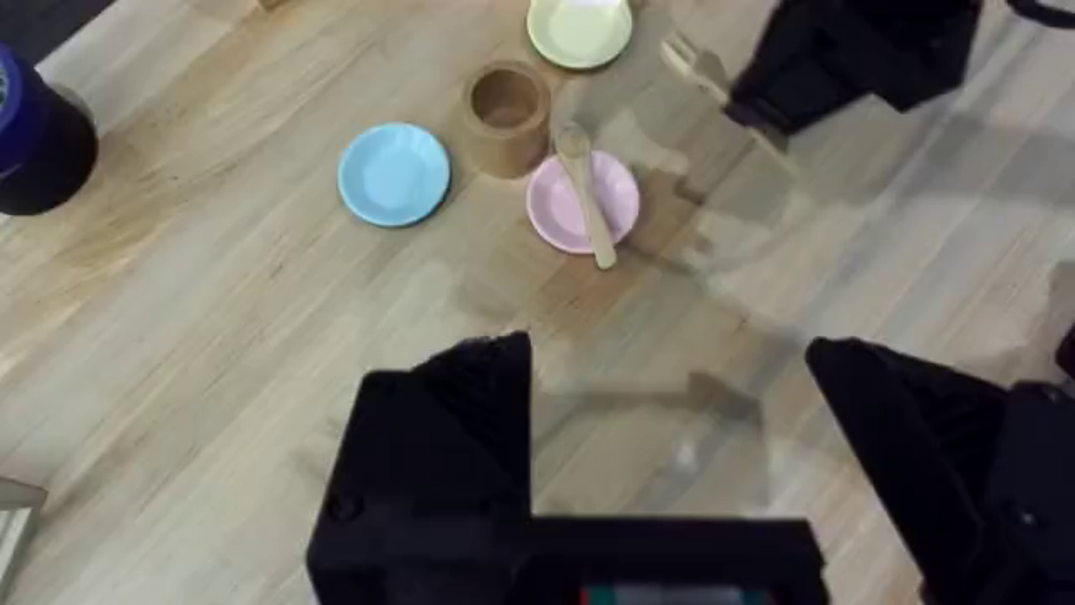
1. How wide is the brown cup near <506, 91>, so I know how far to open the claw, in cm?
It measures about 6cm.
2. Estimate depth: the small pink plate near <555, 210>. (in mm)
Looks like 435mm.
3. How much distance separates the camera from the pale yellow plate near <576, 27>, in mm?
About 471mm.
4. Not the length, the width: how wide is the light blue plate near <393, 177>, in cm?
8cm or so.
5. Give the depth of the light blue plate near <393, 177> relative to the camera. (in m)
Around 0.44m.
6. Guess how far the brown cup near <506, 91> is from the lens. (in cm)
Depth: 42cm.
